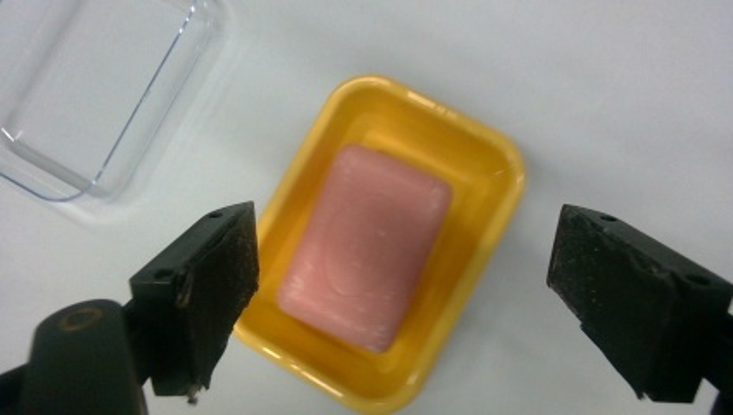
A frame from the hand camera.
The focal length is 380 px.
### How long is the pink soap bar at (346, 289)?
I make the pink soap bar at (346, 289) about 7.4 cm.

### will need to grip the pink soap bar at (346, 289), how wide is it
Around 4.8 cm, I'd say.

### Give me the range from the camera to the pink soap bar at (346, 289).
Its depth is about 14.8 cm.

